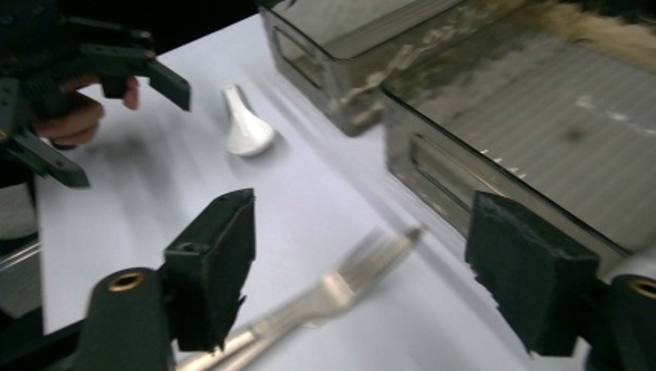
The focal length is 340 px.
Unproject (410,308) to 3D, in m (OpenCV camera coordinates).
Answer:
(0.049, 0.073, 0.198)

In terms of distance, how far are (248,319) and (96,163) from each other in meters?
0.238

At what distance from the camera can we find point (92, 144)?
0.347 metres

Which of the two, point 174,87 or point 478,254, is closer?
point 478,254

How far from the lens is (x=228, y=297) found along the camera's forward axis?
7.8 cm

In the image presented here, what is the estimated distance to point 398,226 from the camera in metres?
0.233

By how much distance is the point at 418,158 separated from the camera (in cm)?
21.5

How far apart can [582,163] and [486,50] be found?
14.8 cm

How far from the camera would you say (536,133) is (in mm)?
264

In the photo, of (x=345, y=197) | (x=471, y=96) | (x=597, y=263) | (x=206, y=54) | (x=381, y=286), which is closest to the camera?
(x=597, y=263)

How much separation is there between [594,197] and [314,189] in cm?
19.3

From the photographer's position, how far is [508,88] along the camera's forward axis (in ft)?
0.985

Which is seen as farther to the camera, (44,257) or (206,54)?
(206,54)

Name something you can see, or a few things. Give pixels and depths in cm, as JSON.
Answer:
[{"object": "grey bin", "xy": [497, 147], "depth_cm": 26.1}, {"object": "fork", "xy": [341, 288], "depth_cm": 21.2}, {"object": "white spoon", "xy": [246, 127], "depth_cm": 30.7}]

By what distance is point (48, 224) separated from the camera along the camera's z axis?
0.287 metres

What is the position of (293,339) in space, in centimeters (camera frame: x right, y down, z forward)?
(-2.0, 9.1, 19.8)

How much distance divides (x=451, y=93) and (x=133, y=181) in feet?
0.981

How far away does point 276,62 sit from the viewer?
359 mm
